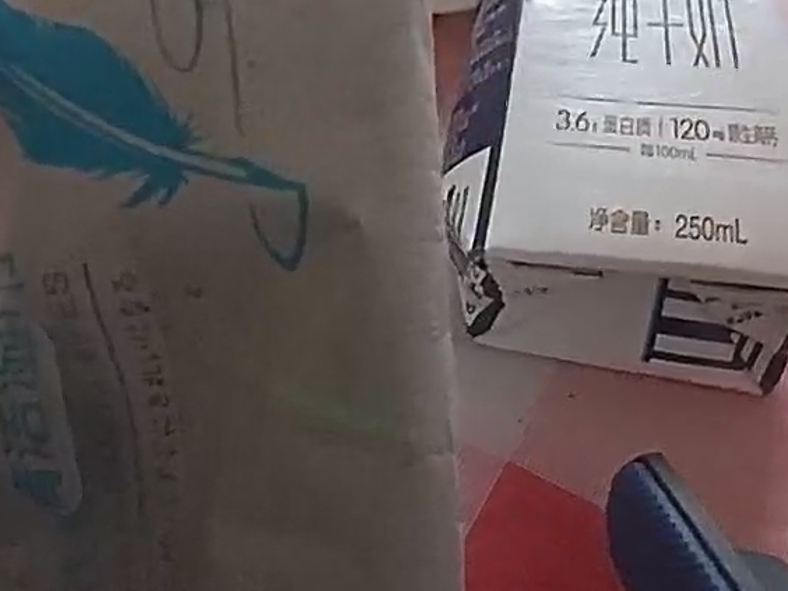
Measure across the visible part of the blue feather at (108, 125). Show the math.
Real span: about 1.3 cm
Opposite edges: (80, 172), (142, 72)
Span in pixels = sqrt((142 - 80)^2 + (172 - 72)^2) = 118 px
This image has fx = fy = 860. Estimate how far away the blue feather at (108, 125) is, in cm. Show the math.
Depth = focal length * real span / span in pixels = 860 * 1.3 / 118 = 9.5 cm
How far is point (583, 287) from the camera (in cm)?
12.1
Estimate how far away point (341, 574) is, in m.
0.086
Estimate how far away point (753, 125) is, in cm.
12.2
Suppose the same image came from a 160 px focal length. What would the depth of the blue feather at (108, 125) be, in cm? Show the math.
Depth = focal length * real span / span in pixels = 160 * 1.3 / 118 = 1.8 cm
